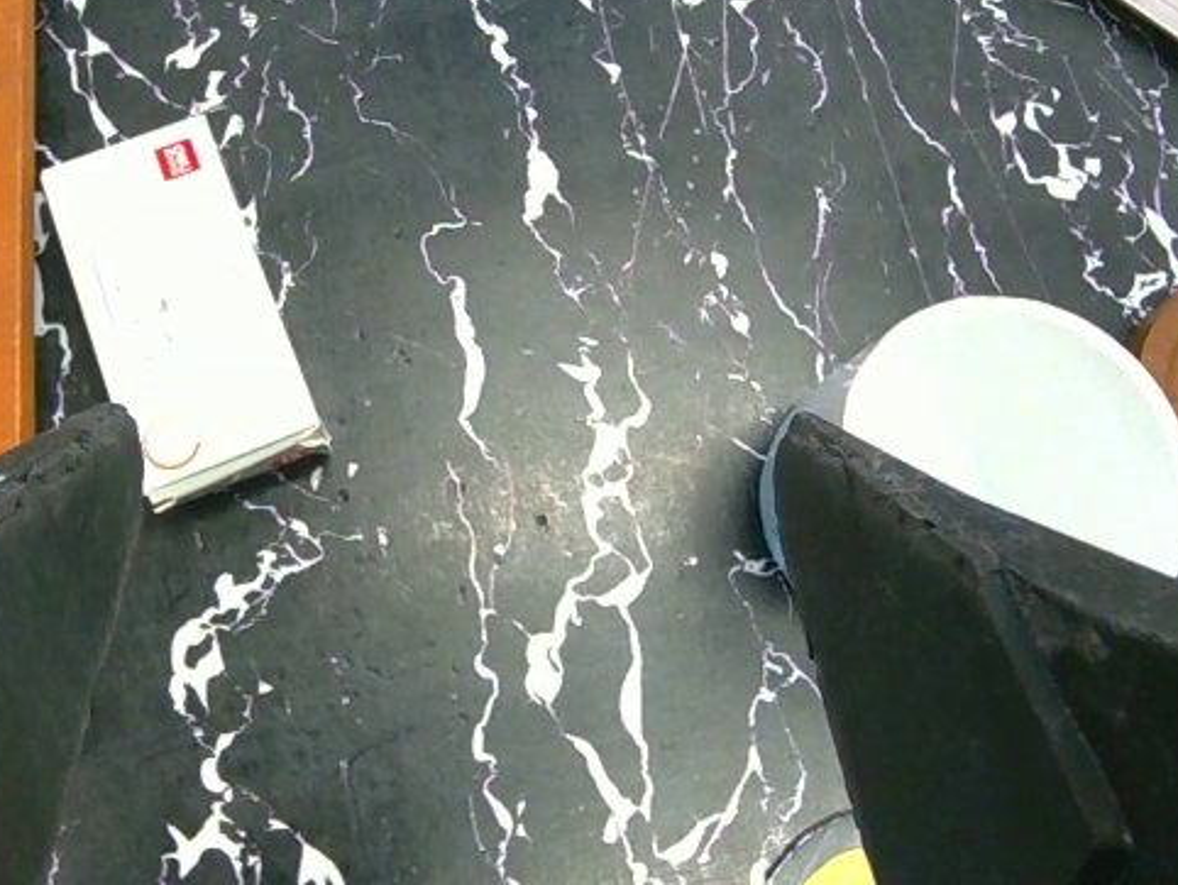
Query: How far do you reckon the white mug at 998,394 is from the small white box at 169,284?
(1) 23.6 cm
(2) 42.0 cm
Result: (1)
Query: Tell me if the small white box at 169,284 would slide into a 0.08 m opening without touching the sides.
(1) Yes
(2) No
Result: (1)
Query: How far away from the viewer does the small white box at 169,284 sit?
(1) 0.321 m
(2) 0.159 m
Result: (1)
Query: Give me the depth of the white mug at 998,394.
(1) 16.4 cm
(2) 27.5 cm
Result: (2)
